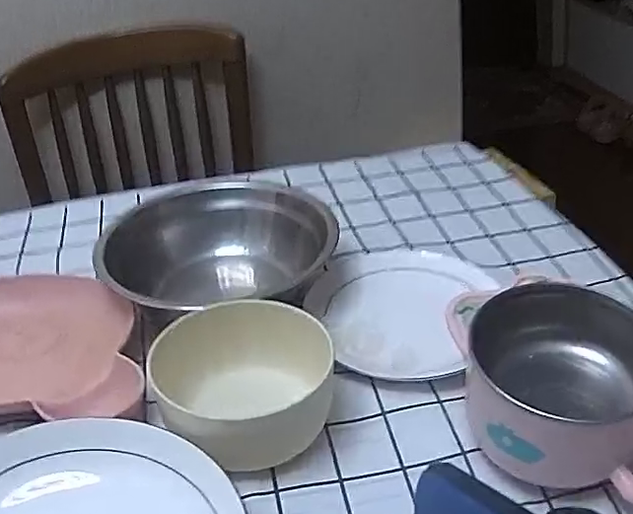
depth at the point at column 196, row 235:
61.4 centimeters
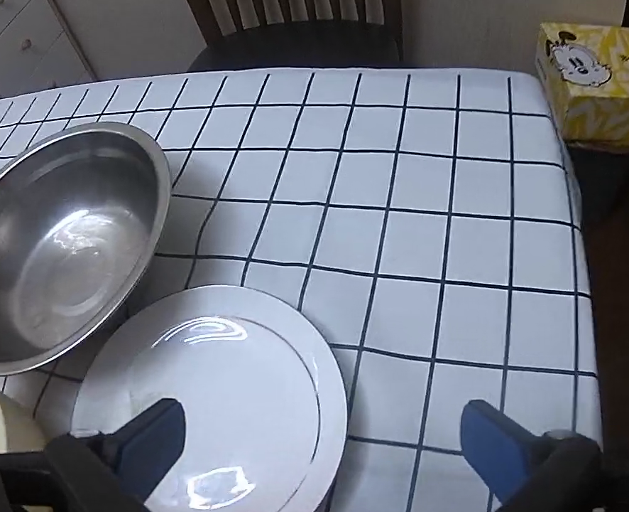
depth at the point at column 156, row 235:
27.7 centimeters
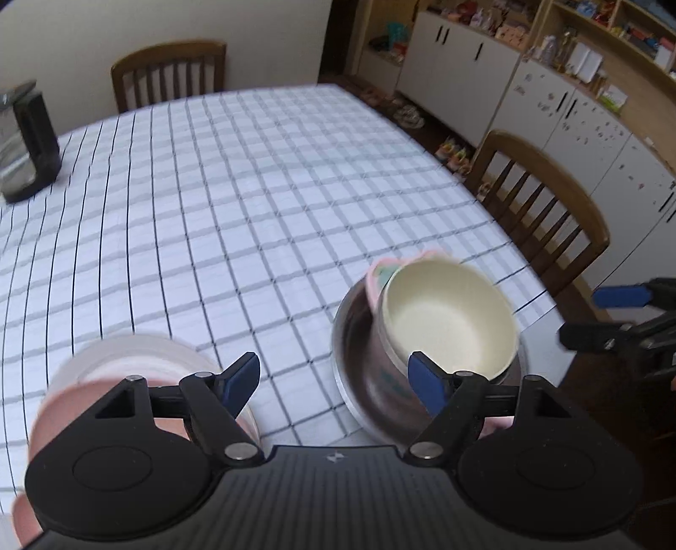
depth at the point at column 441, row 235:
40.9 centimeters
